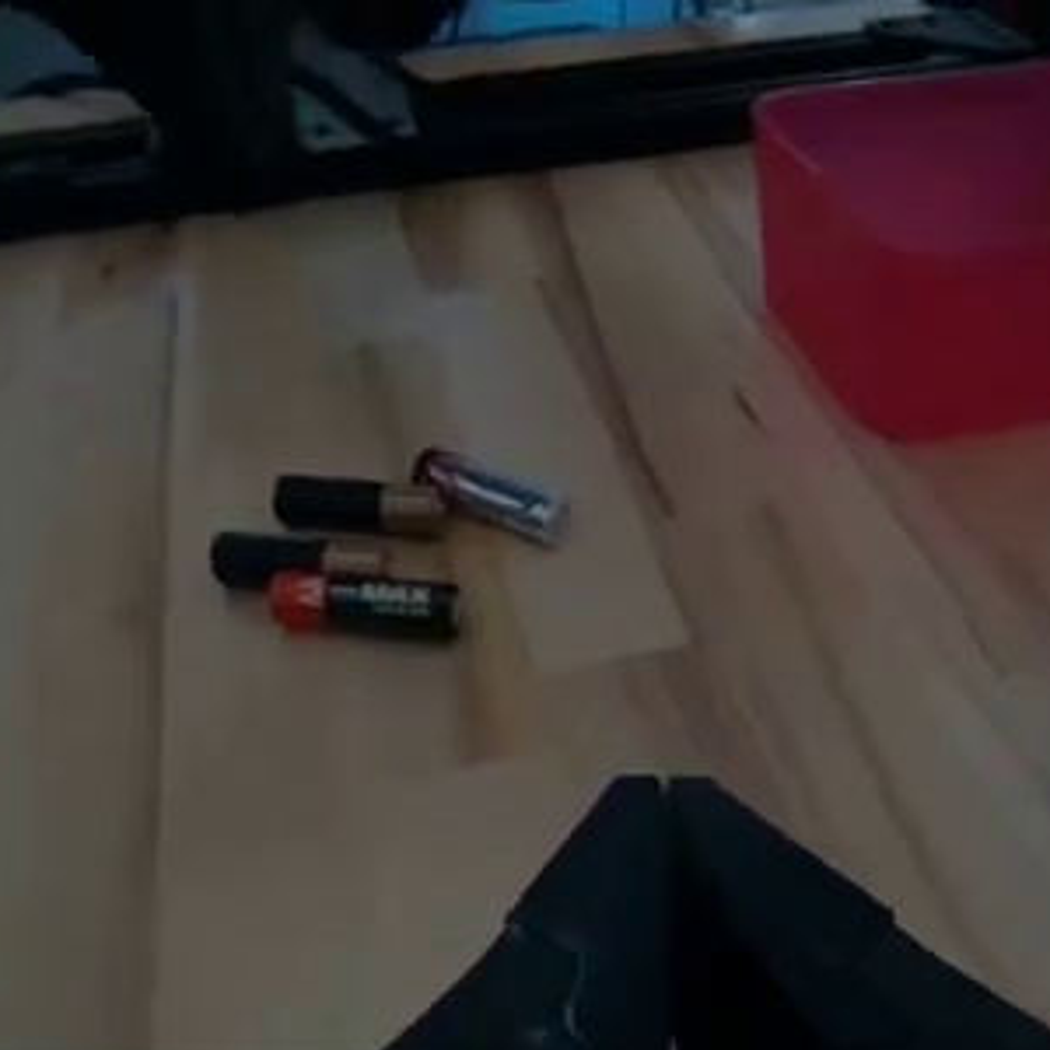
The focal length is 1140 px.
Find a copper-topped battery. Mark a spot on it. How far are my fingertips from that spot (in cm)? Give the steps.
Where the fingertips would meet: at (664, 828), depth ≈ 10.9 cm
Copper-topped battery: at (351, 505), depth ≈ 32.3 cm
Ahead = object depth - fingertip depth = 32.3 - 10.9 = 21.4 cm
Right of the fingertips ≈ -6.8 cm
Down from the fingertips ≈ -5.5 cm
Straight-line distance = √(ahead² + right² + down²) = √(21.4² + (-6.8)² + (-5.5)²) = 23.1 cm
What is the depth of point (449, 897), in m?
0.239
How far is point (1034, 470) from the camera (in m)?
0.336
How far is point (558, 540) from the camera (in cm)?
32.2
